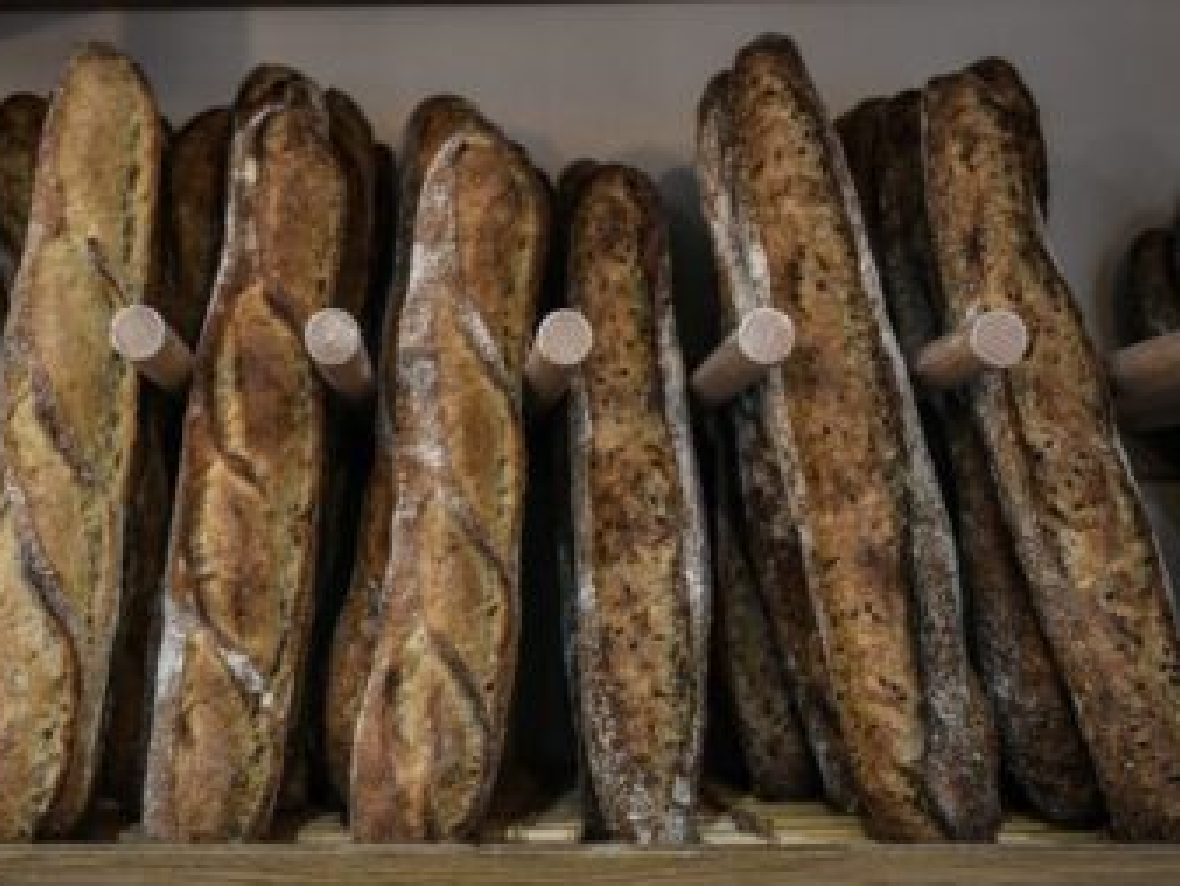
the depth at the scored bread crust @ (849,460)? (Unit: feet) Leave out the unit.
=> 4.5
distance point (467,288) and the scored bread crust @ (849,460)
(Unit: feet) Leave out the unit.
=> 0.8
Estimate the distance from the camera to point (467,288). (Unit: feet) Leave out the unit.
=> 4.5
Camera distance of point (1006,677)? (Unit: feet) Leave out the unit.
=> 4.6
Please report the distance between the lens and point (15,754). (Unit: feet) Leave out the unit.
=> 4.3
